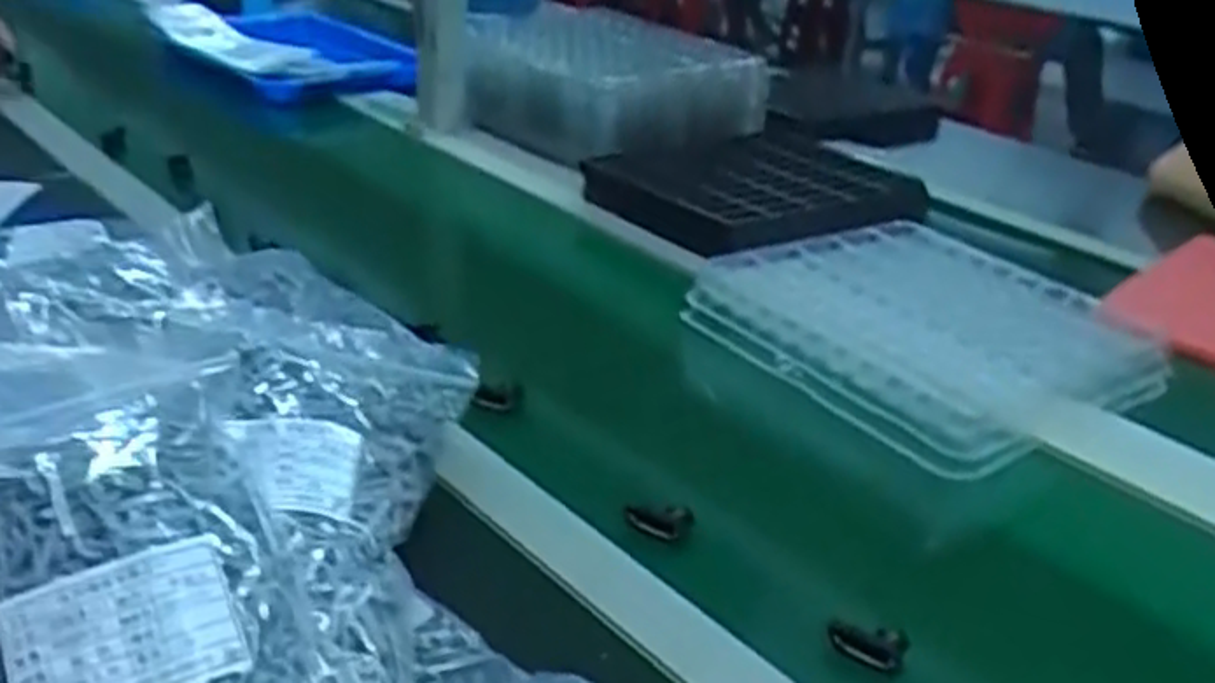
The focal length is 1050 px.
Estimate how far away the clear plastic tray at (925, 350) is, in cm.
77.5
